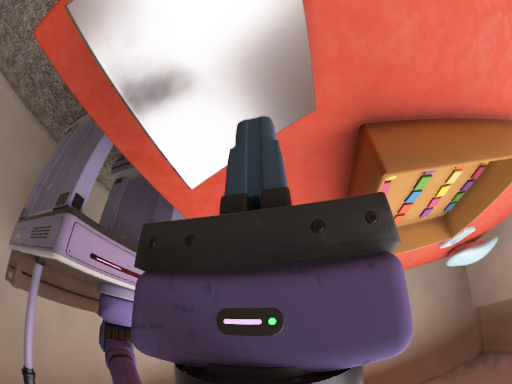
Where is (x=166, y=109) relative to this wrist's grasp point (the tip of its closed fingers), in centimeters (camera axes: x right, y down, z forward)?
(-7.7, -3.7, 2.8)

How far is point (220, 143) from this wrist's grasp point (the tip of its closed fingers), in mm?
94

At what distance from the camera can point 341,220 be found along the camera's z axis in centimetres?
6.1

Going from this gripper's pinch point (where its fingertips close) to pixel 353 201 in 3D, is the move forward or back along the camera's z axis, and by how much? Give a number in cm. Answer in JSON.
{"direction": "back", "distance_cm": 6.4}

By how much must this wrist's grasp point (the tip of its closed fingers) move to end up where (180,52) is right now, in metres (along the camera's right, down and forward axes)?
(-0.061, -0.076, 0.002)

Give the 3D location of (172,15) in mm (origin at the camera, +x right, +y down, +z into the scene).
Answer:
(-60, -127, 106)

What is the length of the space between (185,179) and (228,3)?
0.571 ft

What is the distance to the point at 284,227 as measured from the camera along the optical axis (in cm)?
6.5

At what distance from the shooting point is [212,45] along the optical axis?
0.456ft

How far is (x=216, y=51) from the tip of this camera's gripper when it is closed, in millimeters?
93

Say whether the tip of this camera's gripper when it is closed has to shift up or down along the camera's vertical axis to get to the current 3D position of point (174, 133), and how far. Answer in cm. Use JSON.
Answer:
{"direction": "up", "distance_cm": 2.1}

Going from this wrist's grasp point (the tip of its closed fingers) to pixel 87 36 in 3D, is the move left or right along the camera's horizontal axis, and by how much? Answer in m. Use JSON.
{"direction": "left", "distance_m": 0.116}

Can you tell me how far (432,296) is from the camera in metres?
2.071

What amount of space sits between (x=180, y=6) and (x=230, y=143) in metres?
0.144

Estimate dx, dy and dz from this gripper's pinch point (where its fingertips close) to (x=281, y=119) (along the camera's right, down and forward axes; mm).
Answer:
(27, -54, 108)

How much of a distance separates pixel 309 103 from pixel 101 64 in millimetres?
227

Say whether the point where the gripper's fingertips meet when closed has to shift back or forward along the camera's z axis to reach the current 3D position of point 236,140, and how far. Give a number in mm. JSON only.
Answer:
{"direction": "back", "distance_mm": 23}

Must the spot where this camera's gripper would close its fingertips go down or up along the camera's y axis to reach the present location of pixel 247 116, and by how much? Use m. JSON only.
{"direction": "up", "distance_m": 0.046}

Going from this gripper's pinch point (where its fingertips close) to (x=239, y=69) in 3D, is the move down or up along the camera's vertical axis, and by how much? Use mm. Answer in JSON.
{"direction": "up", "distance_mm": 79}

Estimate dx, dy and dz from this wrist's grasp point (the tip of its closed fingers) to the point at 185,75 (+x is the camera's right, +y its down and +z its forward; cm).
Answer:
(-5.9, -6.2, 1.8)
